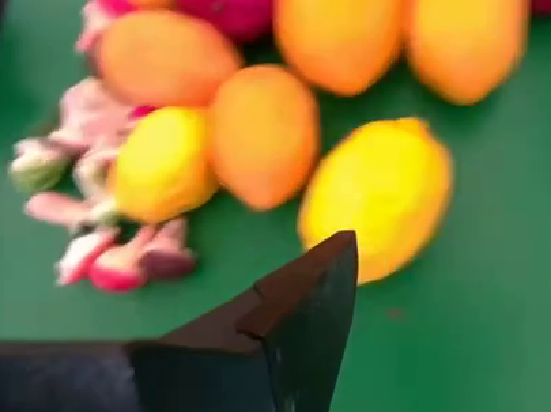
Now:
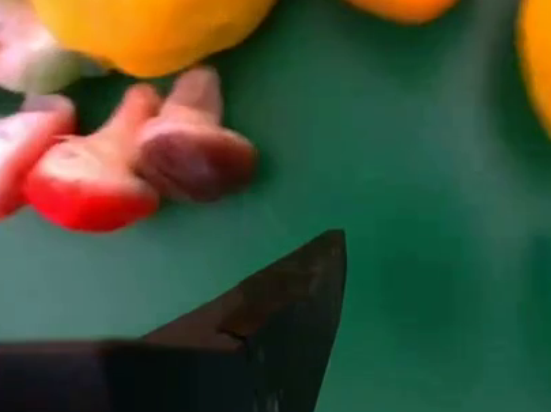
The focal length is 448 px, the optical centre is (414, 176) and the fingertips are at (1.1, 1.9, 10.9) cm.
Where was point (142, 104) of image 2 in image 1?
[147, 234]
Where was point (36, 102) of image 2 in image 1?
[100, 231]
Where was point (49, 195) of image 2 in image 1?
[99, 273]
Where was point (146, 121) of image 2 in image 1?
[147, 242]
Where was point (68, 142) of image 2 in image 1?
[112, 249]
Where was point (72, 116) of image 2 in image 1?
[114, 238]
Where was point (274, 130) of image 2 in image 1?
[210, 248]
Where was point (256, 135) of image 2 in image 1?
[200, 250]
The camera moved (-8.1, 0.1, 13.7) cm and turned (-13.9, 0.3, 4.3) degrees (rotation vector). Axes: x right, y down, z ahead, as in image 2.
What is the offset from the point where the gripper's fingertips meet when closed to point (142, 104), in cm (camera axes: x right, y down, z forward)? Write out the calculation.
Match in image 1: (147, 234)
Lens distortion: small
Without the rotation = (147, 234) rotated by (13.9, -0.3, -4.3) degrees = (147, 145)
Shift in y = 145 - 104 = 41 px
Pixels from centre = 145 - 176 = -31 px
Depth = (focal length * move down - pixels from centre * move ahead) / shift = (448 * 0.1 - (-31) * 13.7) / 41 = (44.8 - (-424.7)) / 41 = 469.5 / 41 = 11.5 cm
Right of the camera = (x - centre x) * depth / focal length = (142 - 414) * 11.5 / 448 = -7.0 cm
Down from the camera = (y - centre y) * depth / focal length = (104 - 176) * 11.5 / 448 = -1.8 cm
From the fingertips = (right, down, depth) - fingertips = (-7.0, -1.8, 11.5) - (1.1, 1.9, 10.9) = (-8.1, -3.7, 0.6) cm
Between the fingers? no
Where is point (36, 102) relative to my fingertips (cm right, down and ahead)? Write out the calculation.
Match in image 1: (100, 231)
Lens distortion: small
Without the rotation = (100, 231) rotated by (13.9, -0.3, -4.3) degrees = (99, 145)
Shift in x = 99 - 36 = 63 px
Pixels from centre = 99 - 414 = -315 px
Depth = (focal length * move right - pixels from centre * move ahead) / shift = (448 * (-8.1) - (-315) * 13.7) / 63 = (-3628.8 - (-4315.5)) / 63 = 686.7 / 63 = 10.9 cm
Right of the camera = (x - centre x) * depth / focal length = (36 - 414) * 10.9 / 448 = -9.2 cm
Down from the camera = (y - centre y) * depth / focal length = (102 - 176) * 10.9 / 448 = -1.8 cm
From the fingertips = (right, down, depth) - fingertips = (-9.2, -1.8, 10.9) - (1.1, 1.9, 10.9) = (-10.3, -3.7, 0.0) cm
Between the fingers? no
